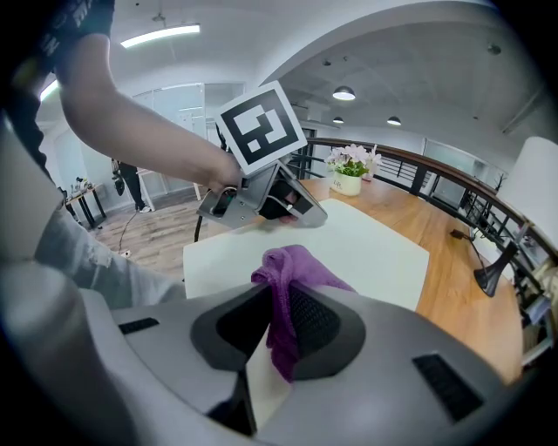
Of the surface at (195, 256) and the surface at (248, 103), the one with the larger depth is the surface at (195, 256).
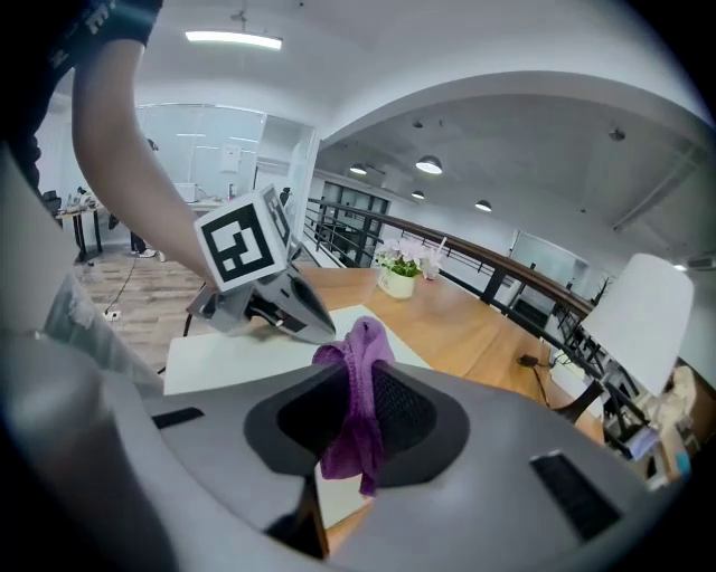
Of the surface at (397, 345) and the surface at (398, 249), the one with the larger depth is the surface at (398, 249).
